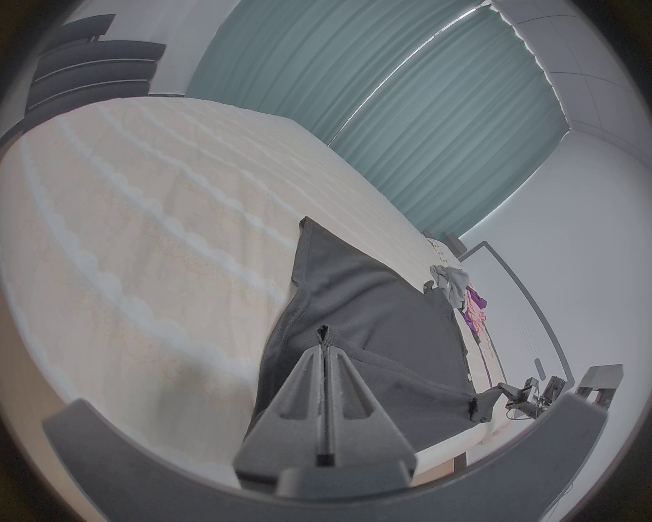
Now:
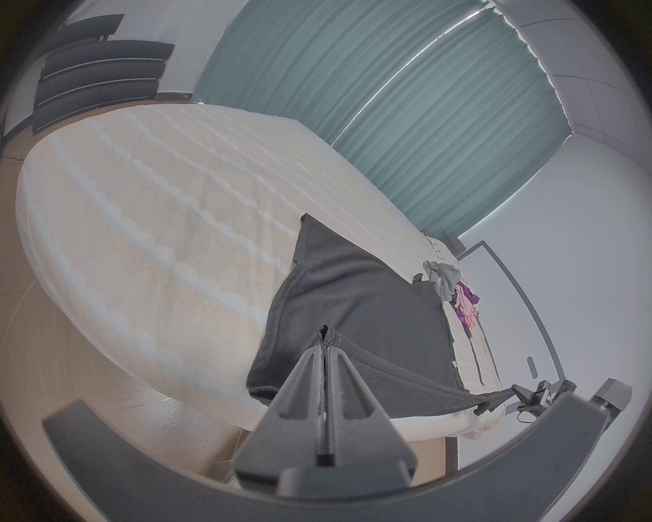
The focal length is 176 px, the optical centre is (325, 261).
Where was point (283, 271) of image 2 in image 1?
[279, 298]
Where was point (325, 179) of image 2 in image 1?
[325, 178]
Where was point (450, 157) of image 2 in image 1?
[450, 156]
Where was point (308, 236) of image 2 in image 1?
[310, 245]
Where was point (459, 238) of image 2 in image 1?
[460, 238]
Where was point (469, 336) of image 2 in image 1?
[477, 342]
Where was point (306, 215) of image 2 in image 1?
[306, 219]
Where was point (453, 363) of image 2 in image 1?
[468, 376]
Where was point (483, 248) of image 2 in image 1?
[485, 248]
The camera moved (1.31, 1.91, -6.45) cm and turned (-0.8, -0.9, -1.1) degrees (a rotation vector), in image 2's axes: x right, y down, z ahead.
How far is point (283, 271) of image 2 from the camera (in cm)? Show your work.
Match in image 1: (279, 298)
Lens distortion: small
Corrected for the turn = (279, 298) rotated by (0.8, 0.9, 1.1) degrees = (281, 294)
Shift in y = 294 - 271 = 23 px
Pixels from centre = 294 - 261 = 33 px
Depth = (focal length × move down - pixels from centre × move ahead) / shift = (176 × 1.91 - 33 × (-6.45)) / 23 = (336.16 - (-212.85)) / 23 = 549.01 / 23 = 23.9 cm
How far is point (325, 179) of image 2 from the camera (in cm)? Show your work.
Match in image 1: (325, 178)
Lens distortion: small
Corrected for the turn = (325, 178) rotated by (0.8, 0.9, 1.1) degrees = (329, 175)
Shift in x = 329 - 325 = 4 px, too small to triangulate
Depth by eye ≈ 56.2 cm
